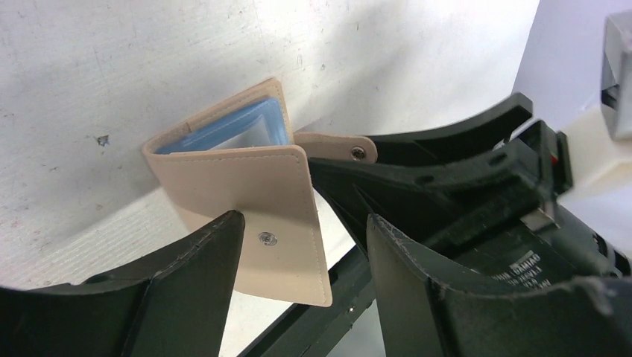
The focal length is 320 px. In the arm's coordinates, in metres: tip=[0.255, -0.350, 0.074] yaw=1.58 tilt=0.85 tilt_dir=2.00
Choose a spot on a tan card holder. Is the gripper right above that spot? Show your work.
Tan card holder: at (251, 180)
Where the gripper would land: (303, 219)
Error right in the image: about -0.017 m
Error up in the image: about 0.023 m
Image right, in the arm's axes = (cos(yaw), sin(yaw)) = (cos(1.58), sin(1.58)) = (-0.009, 1.000)
Image up, in the arm's axes = (-sin(yaw), cos(yaw)) = (-1.000, -0.009)
Move = error right * image right + error up * image up = -0.017 * (-0.009, 1.000) + 0.023 * (-1.000, -0.009) = (-0.023, -0.017) m
New position = tip + move = (0.255, -0.350) + (-0.023, -0.017) = (0.232, -0.367) m
Length of the move = sqrt((-0.023)^2 + (-0.017)^2) = 0.029 m
Lined up (within 0.02 m)? 0.029 >= 0.02, so no
